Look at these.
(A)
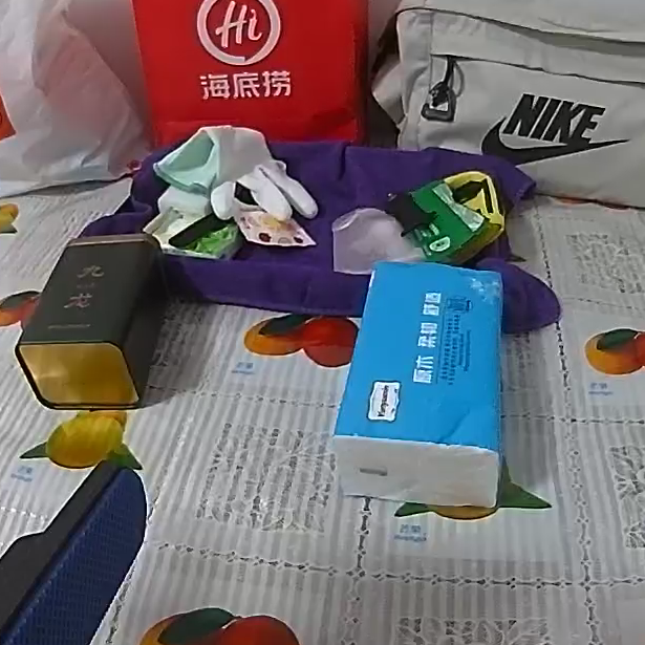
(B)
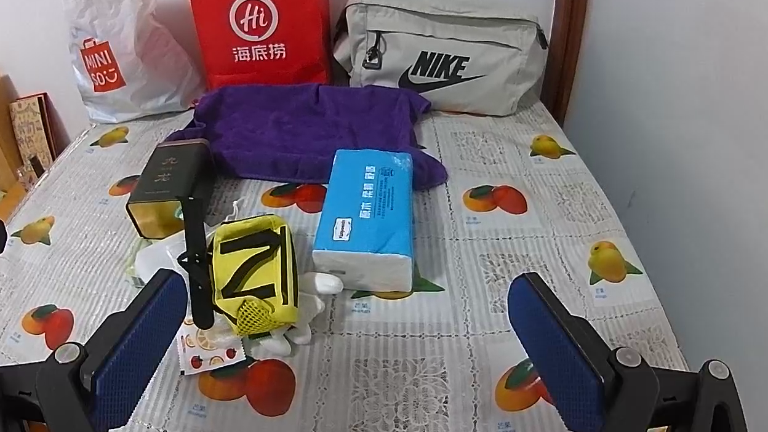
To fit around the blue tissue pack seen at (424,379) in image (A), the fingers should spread nine centimetres.
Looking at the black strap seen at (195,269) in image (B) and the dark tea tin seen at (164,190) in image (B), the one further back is the dark tea tin.
